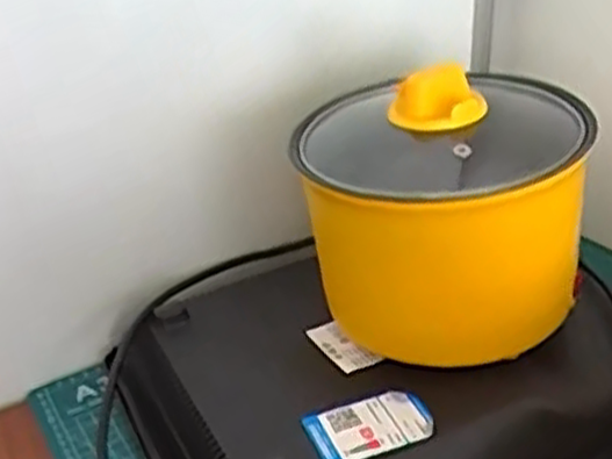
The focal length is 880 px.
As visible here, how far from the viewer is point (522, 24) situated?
73.7 centimetres

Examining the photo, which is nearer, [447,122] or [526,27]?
[447,122]

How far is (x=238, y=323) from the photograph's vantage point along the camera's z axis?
0.612 metres

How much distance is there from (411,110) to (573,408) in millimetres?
199

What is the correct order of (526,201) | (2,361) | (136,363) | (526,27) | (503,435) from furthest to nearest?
1. (2,361)
2. (526,27)
3. (136,363)
4. (503,435)
5. (526,201)

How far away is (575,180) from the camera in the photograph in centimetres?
47.7

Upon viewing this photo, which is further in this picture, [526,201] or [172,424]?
[172,424]

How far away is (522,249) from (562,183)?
0.133 ft

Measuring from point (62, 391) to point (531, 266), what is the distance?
0.355 metres

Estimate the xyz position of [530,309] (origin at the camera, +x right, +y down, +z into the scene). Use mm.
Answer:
(126, 45, 500)

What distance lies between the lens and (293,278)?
2.071ft

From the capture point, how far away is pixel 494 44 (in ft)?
2.386

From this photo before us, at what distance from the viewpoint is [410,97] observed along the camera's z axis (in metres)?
0.495

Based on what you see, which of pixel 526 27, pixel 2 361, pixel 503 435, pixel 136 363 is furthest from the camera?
pixel 2 361

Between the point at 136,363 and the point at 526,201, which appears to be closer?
the point at 526,201

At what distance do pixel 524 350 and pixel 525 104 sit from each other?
5.98 inches

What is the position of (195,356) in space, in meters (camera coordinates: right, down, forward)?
(-0.075, 0.086, 0.593)

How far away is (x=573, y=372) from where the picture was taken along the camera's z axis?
52.9 centimetres

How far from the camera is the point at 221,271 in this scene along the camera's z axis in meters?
0.675

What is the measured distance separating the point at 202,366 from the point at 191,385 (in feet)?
0.050

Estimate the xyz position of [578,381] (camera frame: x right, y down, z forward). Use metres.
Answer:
(0.162, 0.091, 0.527)

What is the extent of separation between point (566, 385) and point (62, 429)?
0.335m

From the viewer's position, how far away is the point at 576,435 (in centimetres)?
51.5
